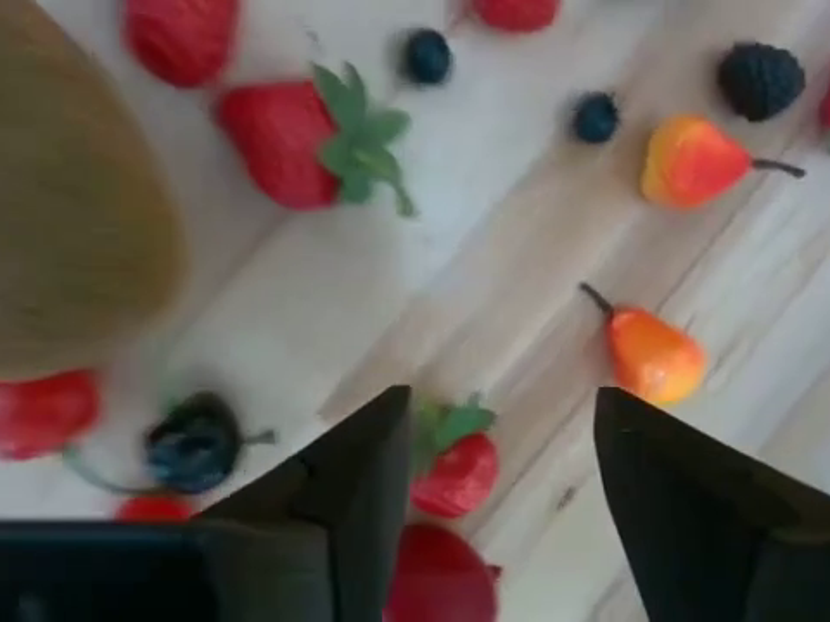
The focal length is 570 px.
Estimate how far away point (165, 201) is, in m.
0.11
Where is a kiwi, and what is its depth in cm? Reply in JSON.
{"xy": [42, 244], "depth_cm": 8.9}
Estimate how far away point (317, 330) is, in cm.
16.4
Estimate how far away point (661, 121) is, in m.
0.19
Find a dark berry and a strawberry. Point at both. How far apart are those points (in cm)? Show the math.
Dark berry: pixel (759, 75), depth ≈ 18.2 cm
Strawberry: pixel (180, 31), depth ≈ 11.8 cm
Gap across the image ≈ 15.8 cm
Depth gap = 18.2 − 11.8 = 6.4 cm
Straight-line distance = √(gap across the image² + depth gap²) = √(15.8² + 6.4²) = 17.0 cm
